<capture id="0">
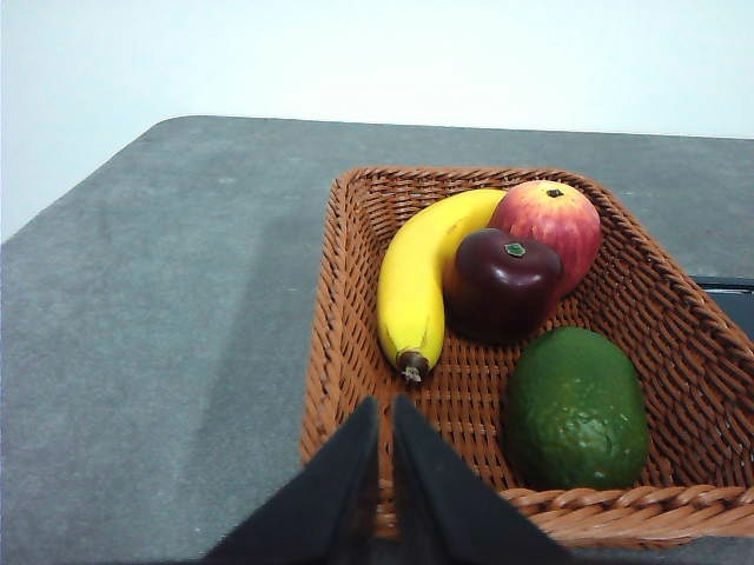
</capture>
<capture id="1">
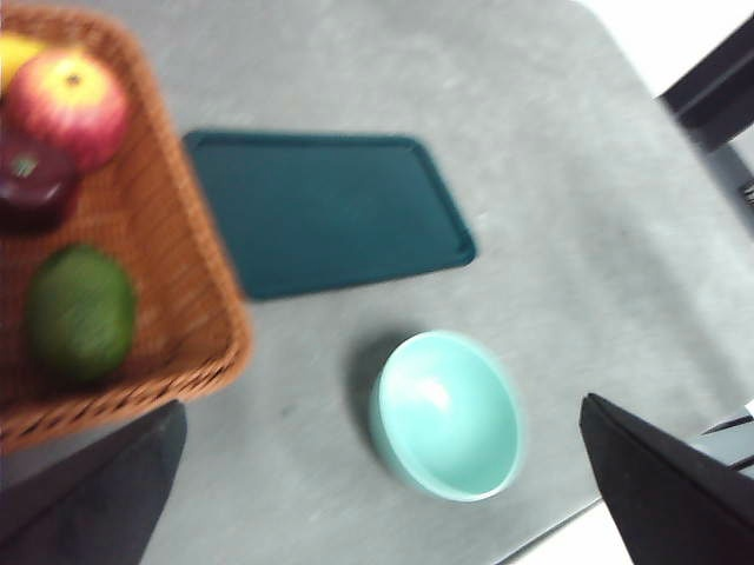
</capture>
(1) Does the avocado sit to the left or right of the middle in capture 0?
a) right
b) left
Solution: a)
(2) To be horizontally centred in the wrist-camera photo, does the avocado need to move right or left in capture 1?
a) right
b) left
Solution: a)
